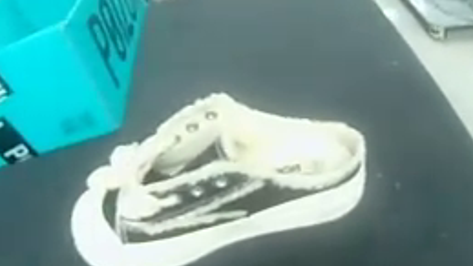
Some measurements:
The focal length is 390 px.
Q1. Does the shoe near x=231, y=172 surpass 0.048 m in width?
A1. yes

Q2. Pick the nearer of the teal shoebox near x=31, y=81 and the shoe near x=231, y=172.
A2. the shoe

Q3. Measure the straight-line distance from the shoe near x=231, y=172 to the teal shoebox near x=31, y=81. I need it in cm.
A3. about 28.6 cm

